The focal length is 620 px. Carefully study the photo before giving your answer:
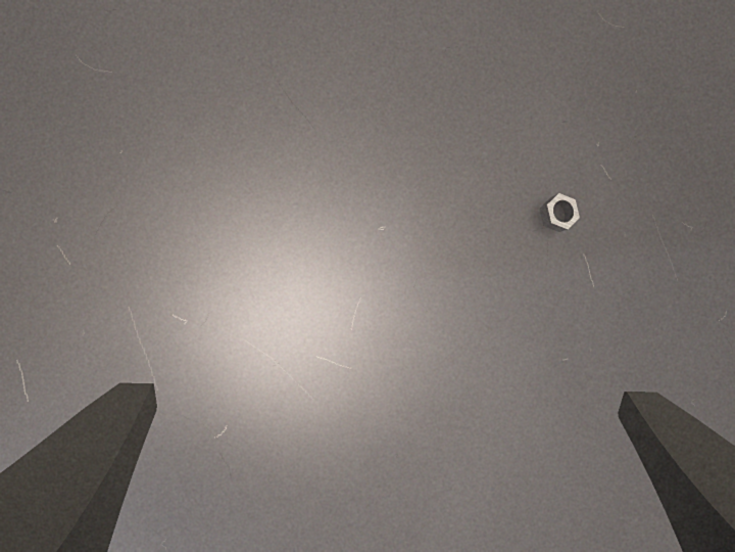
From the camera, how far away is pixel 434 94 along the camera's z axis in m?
0.187

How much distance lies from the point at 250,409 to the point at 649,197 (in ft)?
0.459

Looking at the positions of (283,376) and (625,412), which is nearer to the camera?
(625,412)

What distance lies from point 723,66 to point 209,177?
6.91 inches

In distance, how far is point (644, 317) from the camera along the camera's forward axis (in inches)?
7.67

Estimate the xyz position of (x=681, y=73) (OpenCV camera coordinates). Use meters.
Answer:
(0.105, -0.068, 0.209)

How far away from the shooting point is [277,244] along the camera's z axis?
6.74 inches

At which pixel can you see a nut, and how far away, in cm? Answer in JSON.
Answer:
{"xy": [567, 208], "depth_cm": 19.0}

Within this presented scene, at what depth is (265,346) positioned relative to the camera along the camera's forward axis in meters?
0.167

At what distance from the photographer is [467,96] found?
190 mm

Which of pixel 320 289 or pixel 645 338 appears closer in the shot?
pixel 320 289

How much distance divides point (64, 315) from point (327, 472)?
79 mm

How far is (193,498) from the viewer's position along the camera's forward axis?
6.25 inches

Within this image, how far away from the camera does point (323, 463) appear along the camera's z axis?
6.58 inches

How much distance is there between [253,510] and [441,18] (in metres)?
0.151

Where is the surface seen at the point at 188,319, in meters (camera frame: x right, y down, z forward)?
(-0.047, 0.011, 0.164)

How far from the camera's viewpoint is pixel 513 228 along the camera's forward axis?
188mm

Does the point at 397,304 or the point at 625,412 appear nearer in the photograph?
the point at 625,412
